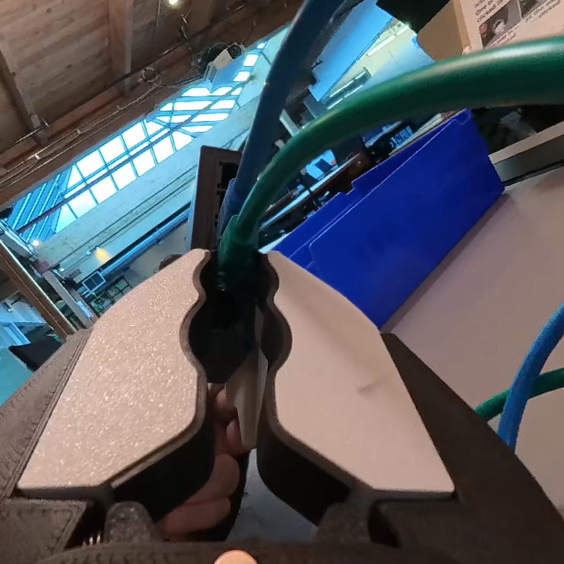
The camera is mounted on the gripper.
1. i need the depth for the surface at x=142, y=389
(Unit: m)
Depth: 0.077 m.
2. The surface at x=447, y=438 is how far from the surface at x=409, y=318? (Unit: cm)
31.5 cm
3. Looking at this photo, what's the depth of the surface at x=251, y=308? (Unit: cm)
15.0 cm, roughly.
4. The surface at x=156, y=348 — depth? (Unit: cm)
Close to 8.7 cm.
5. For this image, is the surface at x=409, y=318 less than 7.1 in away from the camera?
nope
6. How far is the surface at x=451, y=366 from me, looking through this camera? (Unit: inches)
Its depth is about 11.0 in.
